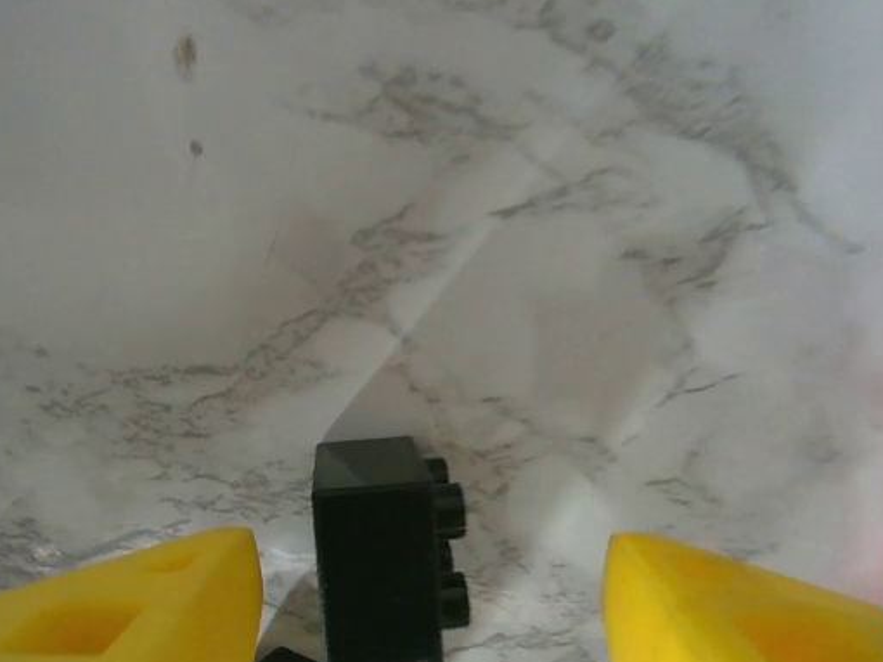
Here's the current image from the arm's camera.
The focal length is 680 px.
Question: how far in front of the tool tip is the small black plastic lego brick located at (x=386, y=503), along the approach
[centimetres] Round it.
Answer: It's 1 cm.

